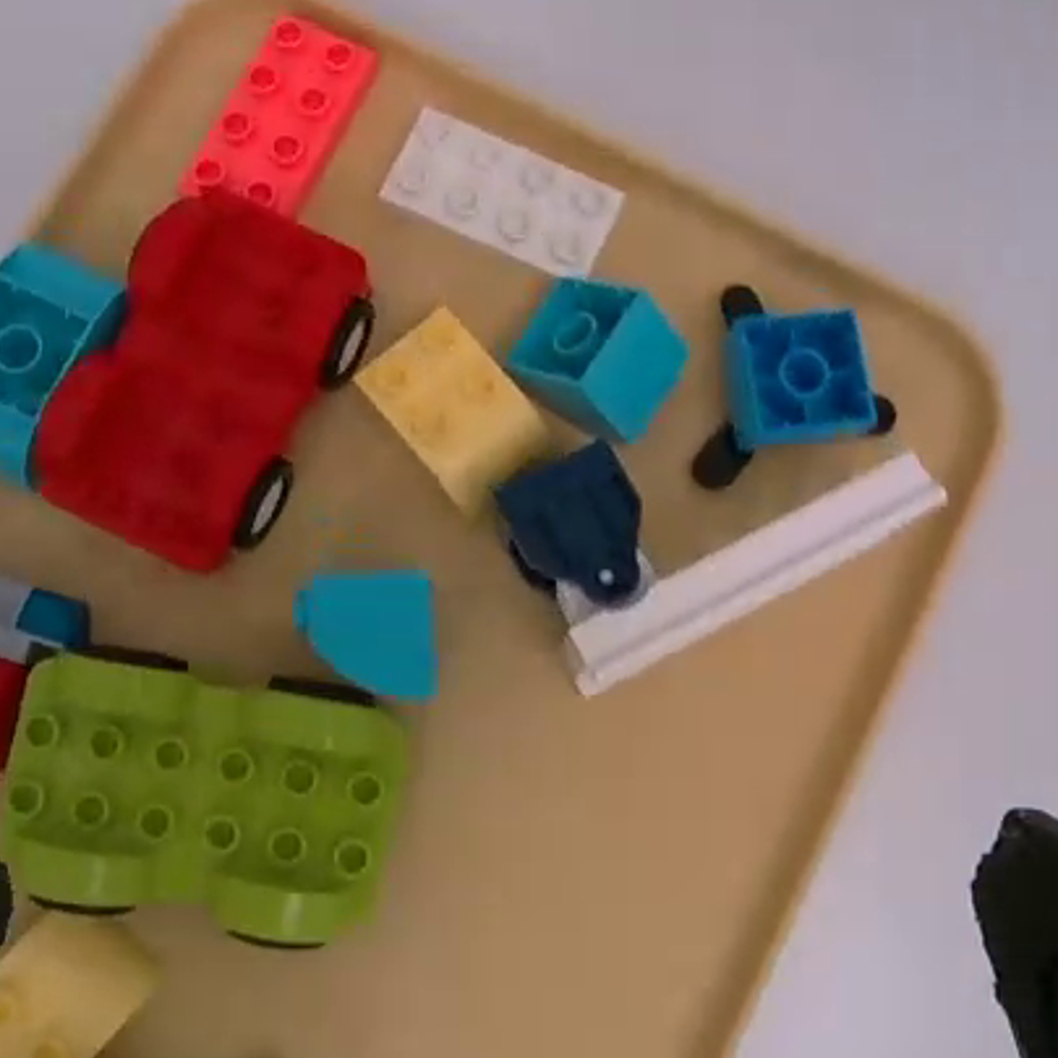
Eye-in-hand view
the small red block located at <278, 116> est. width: 3 cm
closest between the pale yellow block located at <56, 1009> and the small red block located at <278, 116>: The pale yellow block
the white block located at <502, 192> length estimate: 7 cm
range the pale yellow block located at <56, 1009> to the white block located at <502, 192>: 24 cm
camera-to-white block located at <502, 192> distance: 29 cm
